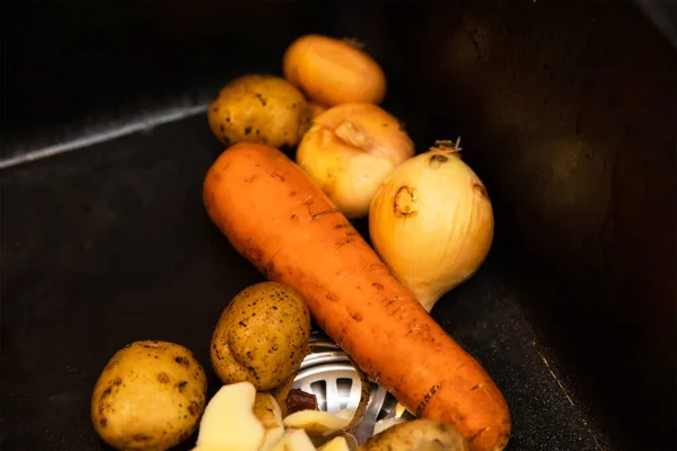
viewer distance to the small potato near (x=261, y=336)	0.572 m
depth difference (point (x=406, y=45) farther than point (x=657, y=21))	0.185 m
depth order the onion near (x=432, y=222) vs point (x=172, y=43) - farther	Point (x=172, y=43)
